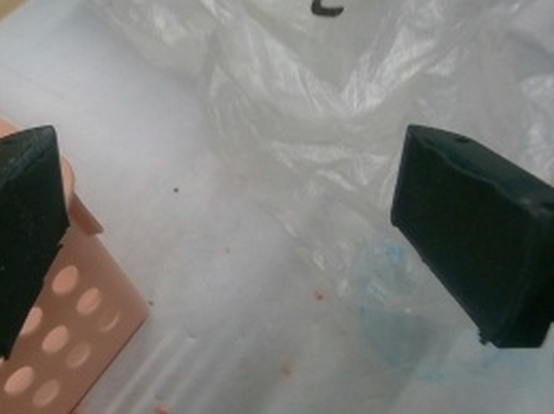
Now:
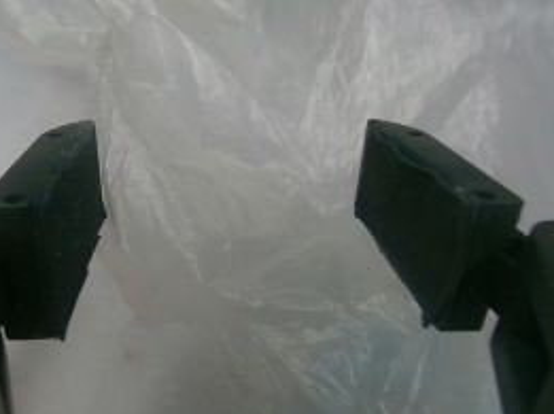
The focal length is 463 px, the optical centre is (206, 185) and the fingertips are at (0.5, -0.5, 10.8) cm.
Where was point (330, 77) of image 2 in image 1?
[368, 65]
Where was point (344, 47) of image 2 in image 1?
[380, 44]
